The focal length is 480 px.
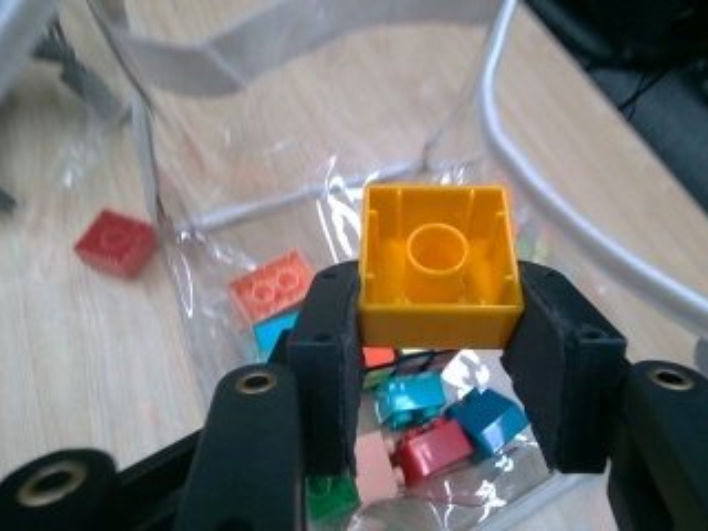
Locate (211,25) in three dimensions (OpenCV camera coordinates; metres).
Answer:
(-0.122, -0.206, 0.424)

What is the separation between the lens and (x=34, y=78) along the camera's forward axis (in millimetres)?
375

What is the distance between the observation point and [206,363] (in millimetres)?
286

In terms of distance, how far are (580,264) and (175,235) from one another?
0.940 ft

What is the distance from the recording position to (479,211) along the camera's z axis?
0.106 m

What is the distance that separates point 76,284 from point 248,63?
0.189 m

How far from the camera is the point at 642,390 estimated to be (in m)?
0.061

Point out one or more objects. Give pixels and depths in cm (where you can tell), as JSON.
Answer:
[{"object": "red brick", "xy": [432, 450], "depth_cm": 24.2}, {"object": "square orange-yellow plastic building brick", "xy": [436, 266]}, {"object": "salmon-orange studded brick", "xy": [273, 286], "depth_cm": 28.9}]

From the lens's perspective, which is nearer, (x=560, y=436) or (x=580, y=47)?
(x=560, y=436)

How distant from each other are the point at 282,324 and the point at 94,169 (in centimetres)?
18.6

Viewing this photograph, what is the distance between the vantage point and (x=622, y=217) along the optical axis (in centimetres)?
37.2

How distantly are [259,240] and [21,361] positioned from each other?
147mm

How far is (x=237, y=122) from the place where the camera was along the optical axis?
37.6cm

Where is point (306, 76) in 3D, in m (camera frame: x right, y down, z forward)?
(-0.039, -0.159, 0.408)

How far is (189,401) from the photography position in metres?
0.275

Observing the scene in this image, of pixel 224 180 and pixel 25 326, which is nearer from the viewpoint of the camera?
pixel 25 326

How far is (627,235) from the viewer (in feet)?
1.195
